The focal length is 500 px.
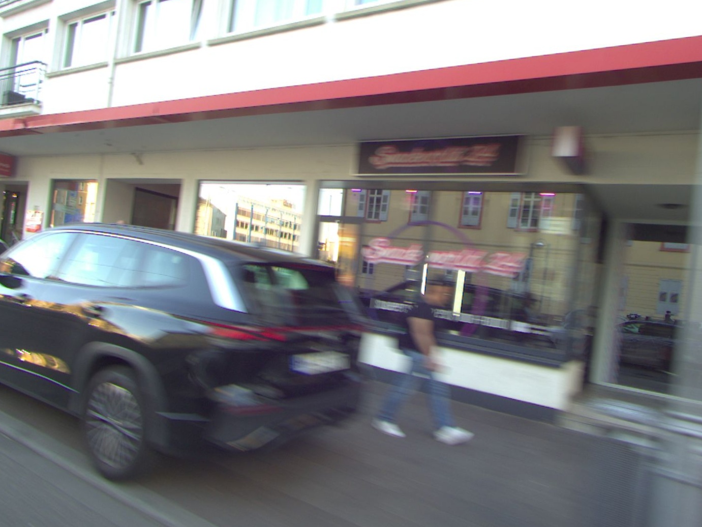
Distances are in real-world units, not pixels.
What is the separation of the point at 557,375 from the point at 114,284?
475 cm

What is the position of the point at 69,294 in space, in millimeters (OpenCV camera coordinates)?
(-2106, 224, 3847)

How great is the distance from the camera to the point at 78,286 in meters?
3.79

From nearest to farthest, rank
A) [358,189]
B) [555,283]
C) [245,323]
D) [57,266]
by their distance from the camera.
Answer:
[245,323]
[57,266]
[358,189]
[555,283]

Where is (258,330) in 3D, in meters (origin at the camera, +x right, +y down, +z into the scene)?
(-0.55, 0.39, 3.05)

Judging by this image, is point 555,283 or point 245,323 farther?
point 555,283

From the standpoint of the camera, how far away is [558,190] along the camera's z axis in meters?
6.01

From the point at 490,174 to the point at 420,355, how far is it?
8.91 feet

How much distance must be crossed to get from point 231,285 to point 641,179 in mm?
4756

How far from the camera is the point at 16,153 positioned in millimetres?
12944

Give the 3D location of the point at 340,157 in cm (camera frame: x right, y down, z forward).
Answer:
(-16, -157, 787)

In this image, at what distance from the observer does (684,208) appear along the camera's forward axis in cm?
627

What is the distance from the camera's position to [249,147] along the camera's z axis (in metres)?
8.84

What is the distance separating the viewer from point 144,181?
1080 centimetres

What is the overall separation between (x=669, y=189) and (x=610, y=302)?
2.54m

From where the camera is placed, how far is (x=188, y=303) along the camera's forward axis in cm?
304

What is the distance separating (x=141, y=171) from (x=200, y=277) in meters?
8.31

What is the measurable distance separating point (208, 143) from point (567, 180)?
6038 millimetres

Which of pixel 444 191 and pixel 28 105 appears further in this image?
pixel 28 105

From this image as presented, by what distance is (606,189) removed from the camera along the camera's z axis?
5.91 metres

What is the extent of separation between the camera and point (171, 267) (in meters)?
3.59

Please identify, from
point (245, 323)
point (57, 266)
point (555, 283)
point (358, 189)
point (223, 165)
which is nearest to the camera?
point (245, 323)

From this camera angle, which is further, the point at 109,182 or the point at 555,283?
the point at 555,283
